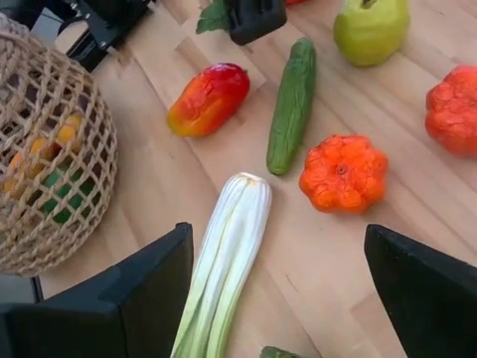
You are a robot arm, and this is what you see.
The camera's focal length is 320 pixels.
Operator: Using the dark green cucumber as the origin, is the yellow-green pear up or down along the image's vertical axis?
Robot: up
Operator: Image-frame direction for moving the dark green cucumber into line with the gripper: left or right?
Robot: left
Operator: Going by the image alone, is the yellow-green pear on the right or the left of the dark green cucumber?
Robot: right
